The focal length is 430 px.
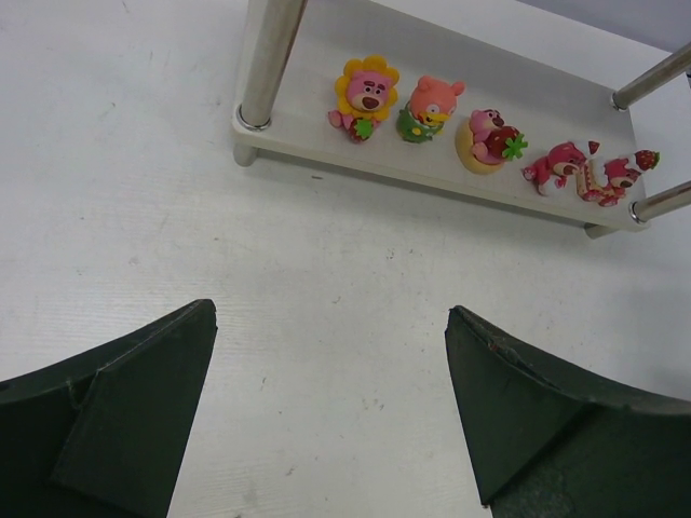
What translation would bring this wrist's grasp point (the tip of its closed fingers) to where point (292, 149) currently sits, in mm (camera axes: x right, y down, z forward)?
(-40, -118, 224)

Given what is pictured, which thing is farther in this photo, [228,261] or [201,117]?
[201,117]

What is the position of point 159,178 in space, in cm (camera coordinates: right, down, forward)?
(-16.8, -7.8, 38.7)

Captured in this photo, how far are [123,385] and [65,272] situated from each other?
1.015ft

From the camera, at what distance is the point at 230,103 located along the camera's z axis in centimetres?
43.2

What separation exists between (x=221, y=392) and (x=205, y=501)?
0.083 meters

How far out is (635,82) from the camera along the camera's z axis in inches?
20.61

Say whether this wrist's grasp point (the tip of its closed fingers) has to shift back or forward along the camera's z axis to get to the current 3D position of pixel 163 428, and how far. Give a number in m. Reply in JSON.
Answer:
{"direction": "back", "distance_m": 0.041}

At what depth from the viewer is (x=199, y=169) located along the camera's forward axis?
1.318ft

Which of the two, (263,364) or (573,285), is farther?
(573,285)

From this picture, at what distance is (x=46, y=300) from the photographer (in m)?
0.331

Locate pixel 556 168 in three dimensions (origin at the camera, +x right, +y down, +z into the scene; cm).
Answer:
(21.5, -9.6, 42.6)

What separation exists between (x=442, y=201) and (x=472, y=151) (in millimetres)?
85

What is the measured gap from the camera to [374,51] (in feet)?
1.412

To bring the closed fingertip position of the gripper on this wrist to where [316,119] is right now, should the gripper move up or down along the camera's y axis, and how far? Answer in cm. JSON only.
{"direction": "up", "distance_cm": 14.8}

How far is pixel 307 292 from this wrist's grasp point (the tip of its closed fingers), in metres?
0.258

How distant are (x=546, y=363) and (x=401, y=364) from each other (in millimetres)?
337

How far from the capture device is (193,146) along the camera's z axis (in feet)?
1.333

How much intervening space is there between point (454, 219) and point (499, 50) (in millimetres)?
211

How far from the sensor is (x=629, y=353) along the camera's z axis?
527mm

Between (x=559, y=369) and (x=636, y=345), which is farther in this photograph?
(x=636, y=345)

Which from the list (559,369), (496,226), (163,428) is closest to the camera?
(559,369)

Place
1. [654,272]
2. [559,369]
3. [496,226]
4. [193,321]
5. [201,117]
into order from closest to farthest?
[559,369]
[193,321]
[201,117]
[496,226]
[654,272]

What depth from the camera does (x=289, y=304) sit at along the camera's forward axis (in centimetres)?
39.7

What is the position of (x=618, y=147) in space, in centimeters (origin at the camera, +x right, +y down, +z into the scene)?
(34.5, -14.6, 52.7)

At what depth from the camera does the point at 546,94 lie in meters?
0.506

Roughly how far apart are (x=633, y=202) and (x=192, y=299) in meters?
0.509
